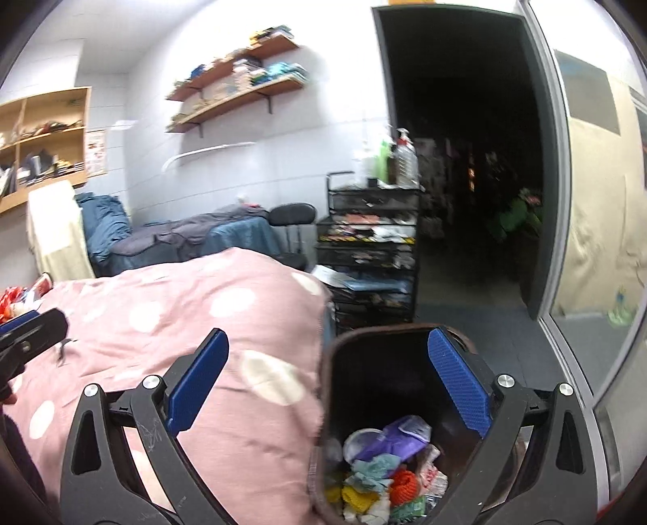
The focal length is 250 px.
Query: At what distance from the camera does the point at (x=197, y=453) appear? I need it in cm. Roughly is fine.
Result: 12 cm.
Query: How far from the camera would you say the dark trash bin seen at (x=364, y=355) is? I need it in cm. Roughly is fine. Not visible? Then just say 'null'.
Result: 36 cm.
